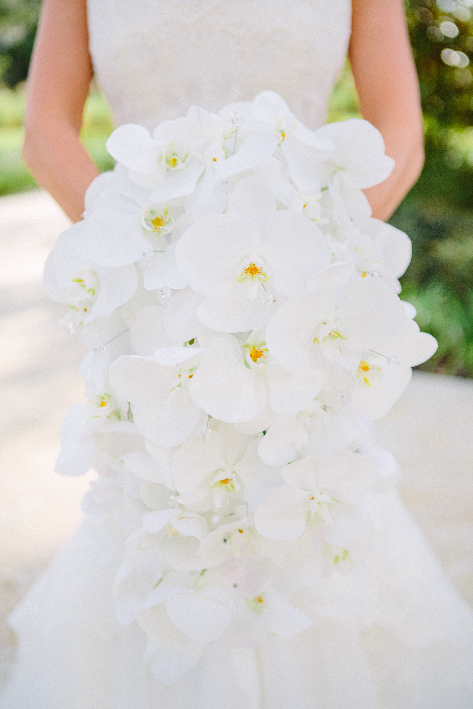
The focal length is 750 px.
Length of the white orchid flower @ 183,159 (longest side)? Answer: 11.8cm.
